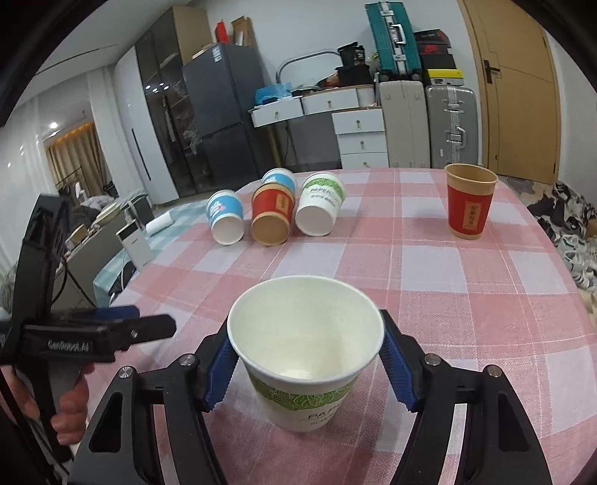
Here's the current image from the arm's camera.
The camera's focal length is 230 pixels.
Query: If the two were slid sideways, each keeping its distance from the camera, until they overlapped in the picture, which of the red cup at (471, 184) or the white green-print cup at (322, 199) would be on top?
Result: The red cup.
Query: Sliding the red cup at (471, 184) away from the white green-print cup at (322, 199)? Push it left or right, as the camera sees it?
Result: Right.
Query: Does nudging the white green-print cup at (322, 199) on its left side, as the camera sees it, move it farther or closer, relative to the red cup at (471, 184)?
Result: Closer.
Query: If the white green-print cup at (322, 199) gets picked up only if it is not closer to the camera than the red cup at (471, 184), does the white green-print cup at (322, 199) get picked up?
Result: Yes.
